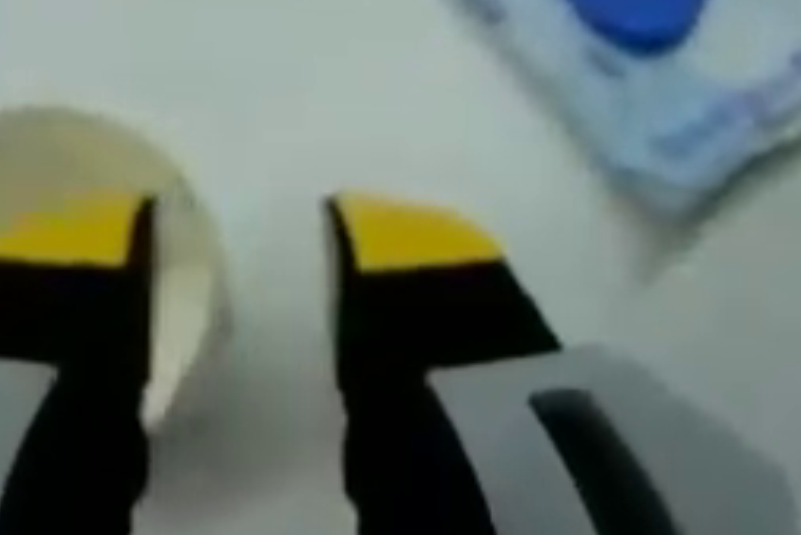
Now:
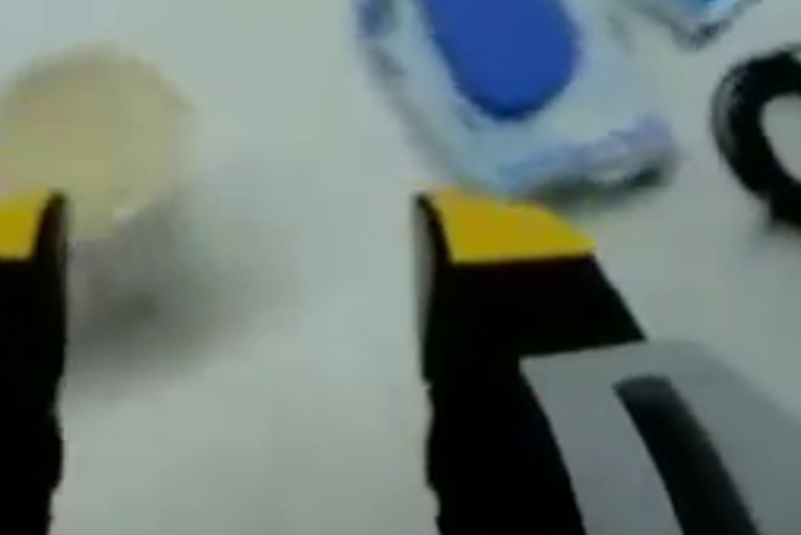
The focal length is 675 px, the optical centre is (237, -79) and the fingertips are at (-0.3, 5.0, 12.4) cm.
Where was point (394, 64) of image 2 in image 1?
out of view
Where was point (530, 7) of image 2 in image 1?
out of view
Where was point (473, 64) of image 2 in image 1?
out of view
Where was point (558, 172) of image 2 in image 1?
[741, 134]
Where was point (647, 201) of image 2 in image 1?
out of view
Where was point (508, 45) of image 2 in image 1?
out of view
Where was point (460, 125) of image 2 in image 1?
[598, 78]
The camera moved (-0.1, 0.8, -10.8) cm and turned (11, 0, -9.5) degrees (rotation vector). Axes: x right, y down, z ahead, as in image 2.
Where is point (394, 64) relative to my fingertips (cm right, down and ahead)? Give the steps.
Same point in image 1: out of view, so can't triangulate
Depth by eye ≈ 30.3 cm
Right of the camera ≈ 7.3 cm
Down from the camera ≈ 6.7 cm
Offset = (right, down, depth) - fingertips = (7.3, 6.7, 30.3) - (-0.3, 5.0, 12.4) = (7.6, 1.7, 17.9) cm
Would closing now pinch that exact spot? no
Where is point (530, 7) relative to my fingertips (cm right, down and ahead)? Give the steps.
Same point in image 1: out of view, so can't triangulate
Depth by eye ≈ 32.0 cm
Right of the camera ≈ 14.9 cm
Down from the camera ≈ 4.4 cm
Offset = (right, down, depth) - fingertips = (14.9, 4.4, 32.0) - (-0.3, 5.0, 12.4) = (15.2, -0.6, 19.6) cm
Would closing now pinch that exact spot? no
